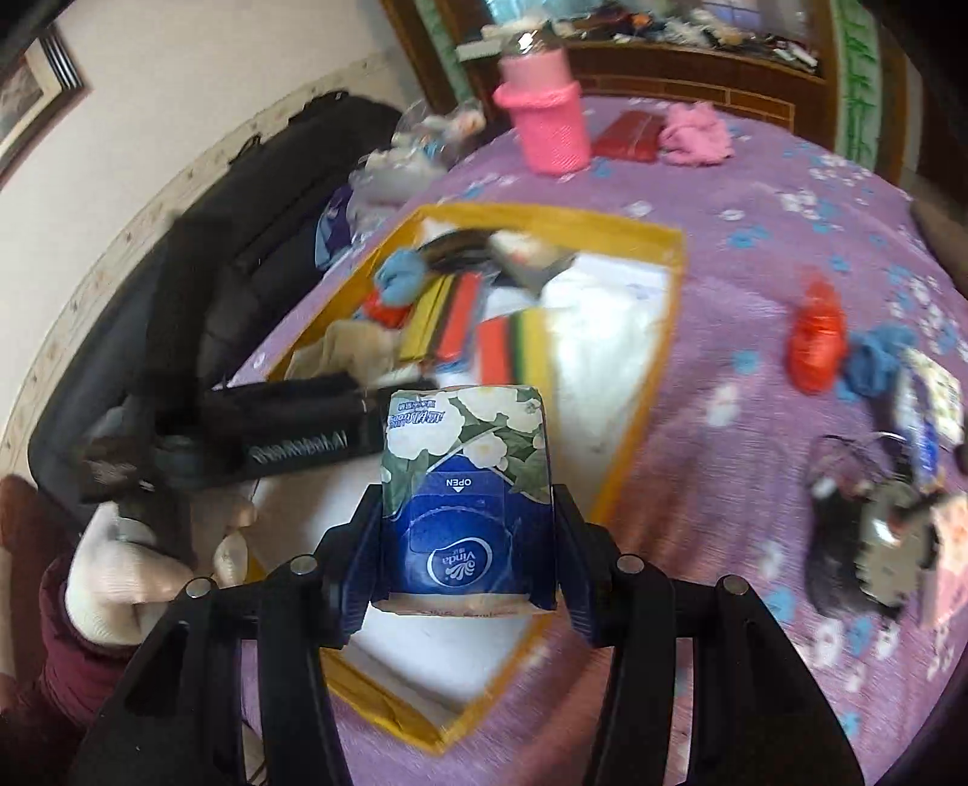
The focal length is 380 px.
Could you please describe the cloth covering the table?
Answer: It is a purple cloth with a pattern of white and blue flowers.
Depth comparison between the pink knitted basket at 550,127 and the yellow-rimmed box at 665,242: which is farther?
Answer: the pink knitted basket
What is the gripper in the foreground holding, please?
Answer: It is holding a blue Vinda tissue pack with white flowers and green leaves printed on it.
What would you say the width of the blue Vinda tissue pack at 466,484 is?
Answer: 51 mm
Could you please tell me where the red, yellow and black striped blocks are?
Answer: In the yellow-rimmed box
